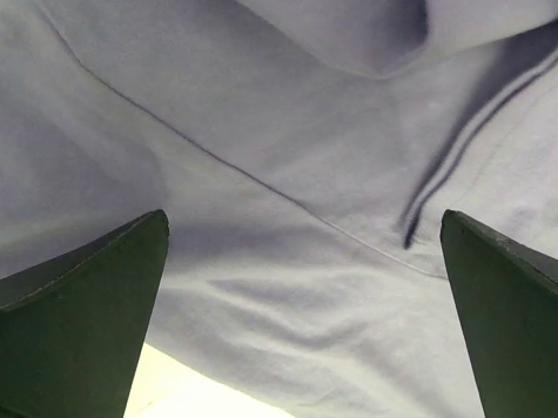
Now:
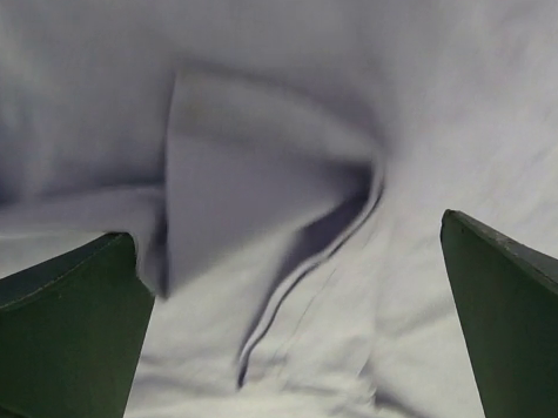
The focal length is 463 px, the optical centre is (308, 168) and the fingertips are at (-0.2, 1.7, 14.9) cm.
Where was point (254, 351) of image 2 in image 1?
[427, 204]
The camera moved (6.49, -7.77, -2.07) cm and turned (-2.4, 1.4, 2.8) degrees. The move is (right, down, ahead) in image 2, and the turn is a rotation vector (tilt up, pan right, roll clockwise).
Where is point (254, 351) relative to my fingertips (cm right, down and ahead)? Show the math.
Match in image 1: (427, 204)
Lens distortion: small
Without the rotation = (427, 204) rotated by (2.4, -1.4, -2.8) degrees = (416, 179)
Shift in y = 179 - 351 = -172 px
Pixels from centre = 179 - 168 = 11 px
Depth = (focal length · move down - pixels from centre · move ahead) / shift = (463 · (-7.77) - 11 · (-2.07)) / (-172) = (-3597.51 - (-22.77)) / (-172) = -3574.74 / (-172) = 20.8 cm
Right of the camera = (x - centre x) · depth / focal length = (254 - 308) · 20.8 / 463 = -2.4 cm
Down from the camera = (y - centre y) · depth / focal length = (351 - 168) · 20.8 / 463 = 8.2 cm
Offset = (right, down, depth) - fingertips = (-2.4, 8.2, 20.8) - (-0.2, 1.7, 14.9) = (-2.2, 6.5, 5.9) cm
Would closing now pinch that exact spot? no
